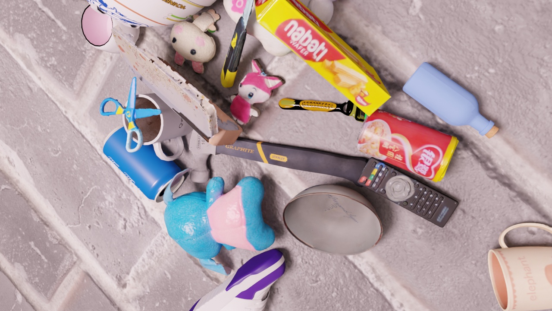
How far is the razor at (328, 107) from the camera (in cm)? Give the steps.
Edges: (279, 101), (366, 115)
True size across the line of sight ≈ 13.8 cm
Size in the image = sqrt((366 - 279)^2 + (115 - 101)^2) = 88 px
Focal length ≈ 400 px
Depth = focal length * true size / size in the image = 400 * 13.8 / 88 = 62.7 cm
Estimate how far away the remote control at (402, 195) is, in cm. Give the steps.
Edges: (363, 169), (451, 216)
True size across the line of sight ≈ 14.6 cm
Size in the image = sqrt((451 - 363)^2 + (216 - 169)^2) = 100 px
Depth = focal length * true size / size in the image = 400 * 14.6 / 100 = 58.4 cm
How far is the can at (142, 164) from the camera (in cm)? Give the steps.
Edges: (106, 139), (167, 184)
True size across the line of sight ≈ 14.2 cm
Size in the image = sqrt((167 - 106)^2 + (184 - 139)^2) = 76 px
Depth = focal length * true size / size in the image = 400 * 14.2 / 76 = 74.7 cm
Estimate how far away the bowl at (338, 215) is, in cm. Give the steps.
Edges: (282, 219), (379, 219)
True size across the line of sight ≈ 15.0 cm
Size in the image = 379 - 282 = 97 px
Depth = focal length * true size / size in the image = 400 * 15.0 / 97 = 61.9 cm
